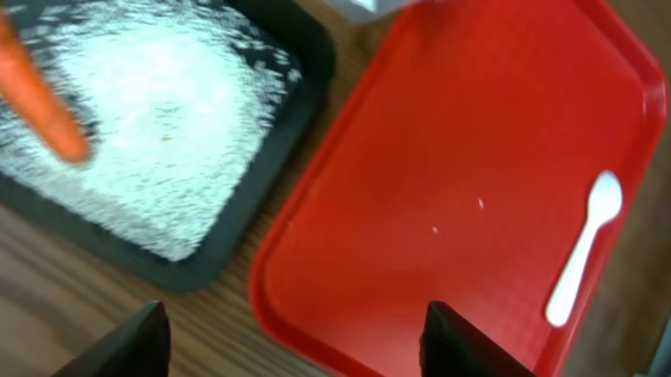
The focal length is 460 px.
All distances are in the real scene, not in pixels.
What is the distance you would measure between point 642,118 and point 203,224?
452 mm

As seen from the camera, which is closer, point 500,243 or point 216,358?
point 216,358

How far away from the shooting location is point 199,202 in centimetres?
29.1

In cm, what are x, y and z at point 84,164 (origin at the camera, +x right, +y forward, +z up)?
(-15.0, 26.0, 1.4)

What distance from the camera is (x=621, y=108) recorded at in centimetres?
46.9

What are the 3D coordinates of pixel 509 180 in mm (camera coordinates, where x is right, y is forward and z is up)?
(150, 407, 8)

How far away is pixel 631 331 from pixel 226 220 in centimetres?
43.5

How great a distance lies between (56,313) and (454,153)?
306mm

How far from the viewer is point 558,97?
43.0 centimetres

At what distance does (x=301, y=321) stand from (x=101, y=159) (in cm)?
17.3

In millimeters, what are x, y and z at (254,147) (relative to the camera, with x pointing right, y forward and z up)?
(-56, 306, 28)

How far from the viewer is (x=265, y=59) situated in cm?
30.7

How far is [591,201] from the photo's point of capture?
17.62 inches

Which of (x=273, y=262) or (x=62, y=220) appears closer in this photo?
(x=62, y=220)

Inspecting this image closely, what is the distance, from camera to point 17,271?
0.248 meters

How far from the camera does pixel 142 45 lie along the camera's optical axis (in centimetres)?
27.1

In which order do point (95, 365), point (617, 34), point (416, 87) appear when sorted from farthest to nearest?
point (617, 34)
point (416, 87)
point (95, 365)

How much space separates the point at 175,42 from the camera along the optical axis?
0.280 metres

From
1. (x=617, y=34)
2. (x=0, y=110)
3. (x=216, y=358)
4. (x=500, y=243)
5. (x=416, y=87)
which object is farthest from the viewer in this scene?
(x=617, y=34)

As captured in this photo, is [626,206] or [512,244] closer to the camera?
[512,244]

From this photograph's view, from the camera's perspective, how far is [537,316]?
426 mm

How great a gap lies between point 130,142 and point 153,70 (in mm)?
47

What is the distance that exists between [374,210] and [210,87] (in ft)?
0.493
